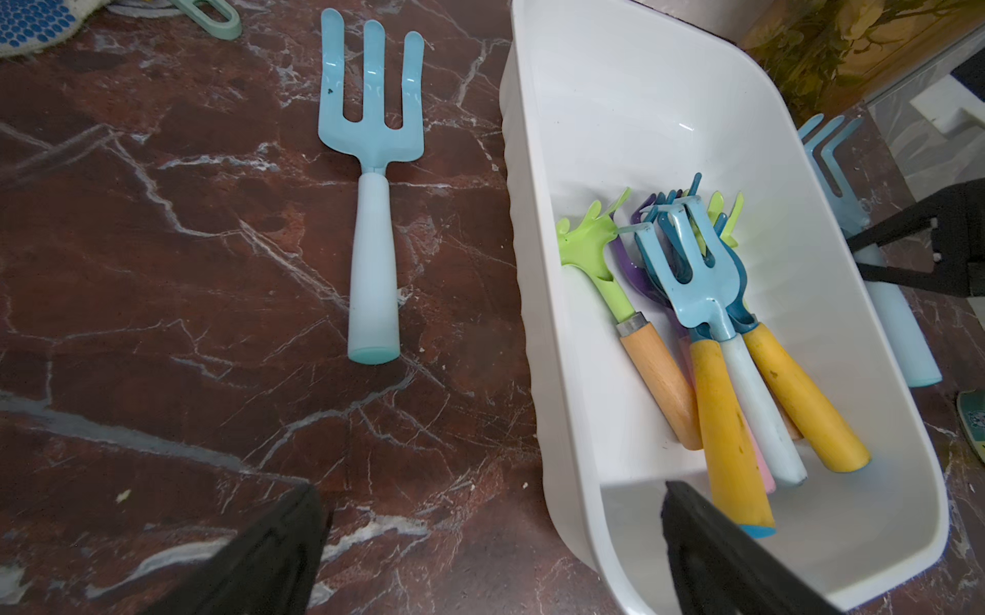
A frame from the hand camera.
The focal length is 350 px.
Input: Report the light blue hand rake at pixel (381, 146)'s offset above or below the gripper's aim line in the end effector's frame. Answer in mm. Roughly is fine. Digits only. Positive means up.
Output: 74
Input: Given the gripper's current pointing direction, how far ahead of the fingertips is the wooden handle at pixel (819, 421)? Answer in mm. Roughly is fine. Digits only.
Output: 108
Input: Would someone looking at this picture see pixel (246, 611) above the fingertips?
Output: no
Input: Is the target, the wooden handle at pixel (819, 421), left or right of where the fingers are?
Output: right
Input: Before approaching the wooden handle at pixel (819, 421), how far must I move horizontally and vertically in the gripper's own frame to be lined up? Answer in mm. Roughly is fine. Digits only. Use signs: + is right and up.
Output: [217, -78]
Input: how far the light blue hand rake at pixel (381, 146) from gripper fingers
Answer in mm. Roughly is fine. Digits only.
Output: 203
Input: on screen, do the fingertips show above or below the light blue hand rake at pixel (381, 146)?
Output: below
